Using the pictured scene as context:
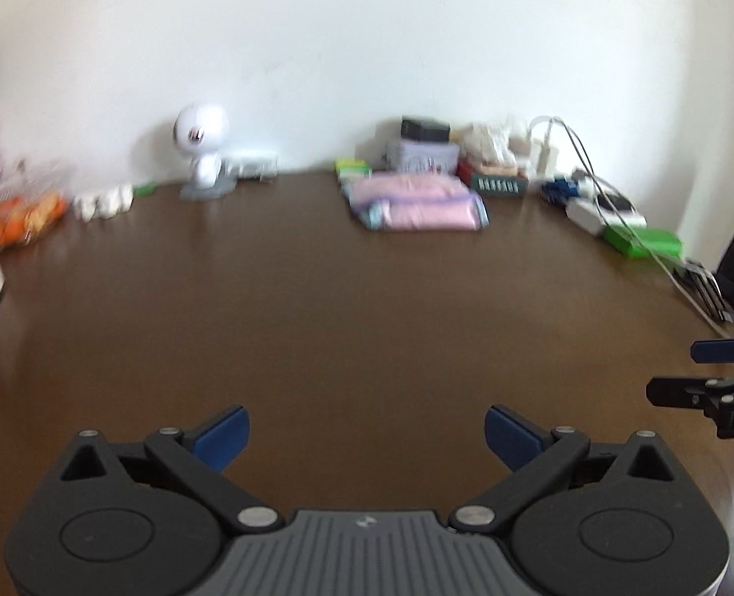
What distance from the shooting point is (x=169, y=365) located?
0.225 meters

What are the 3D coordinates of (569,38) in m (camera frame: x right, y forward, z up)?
(0.352, 0.468, 0.466)

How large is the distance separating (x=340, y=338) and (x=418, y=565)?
0.700 feet

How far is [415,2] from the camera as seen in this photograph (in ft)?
1.419

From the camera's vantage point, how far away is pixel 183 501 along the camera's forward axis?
5.8 cm

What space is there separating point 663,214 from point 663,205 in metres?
0.028

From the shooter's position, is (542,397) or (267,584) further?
(542,397)

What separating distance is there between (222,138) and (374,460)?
0.444 meters

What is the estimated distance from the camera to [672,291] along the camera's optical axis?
0.356 m

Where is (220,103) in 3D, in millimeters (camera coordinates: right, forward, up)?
(-223, 486, 300)

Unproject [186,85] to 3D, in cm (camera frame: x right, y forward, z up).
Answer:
(-27.4, 45.6, 32.8)

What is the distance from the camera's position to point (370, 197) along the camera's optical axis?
1.349 feet

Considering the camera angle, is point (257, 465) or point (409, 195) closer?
point (257, 465)

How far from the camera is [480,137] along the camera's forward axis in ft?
1.647

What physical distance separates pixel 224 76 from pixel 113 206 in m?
0.249

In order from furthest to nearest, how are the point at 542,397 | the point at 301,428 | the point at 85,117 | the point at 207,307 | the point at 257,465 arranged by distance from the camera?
the point at 85,117, the point at 207,307, the point at 542,397, the point at 301,428, the point at 257,465

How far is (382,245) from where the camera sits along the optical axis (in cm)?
37.2

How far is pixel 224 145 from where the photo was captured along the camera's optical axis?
0.525m

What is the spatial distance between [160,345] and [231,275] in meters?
0.096

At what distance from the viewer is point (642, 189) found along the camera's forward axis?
25.99 inches

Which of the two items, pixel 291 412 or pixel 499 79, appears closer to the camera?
pixel 291 412

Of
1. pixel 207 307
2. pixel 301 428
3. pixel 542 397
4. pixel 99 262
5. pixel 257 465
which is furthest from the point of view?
pixel 99 262
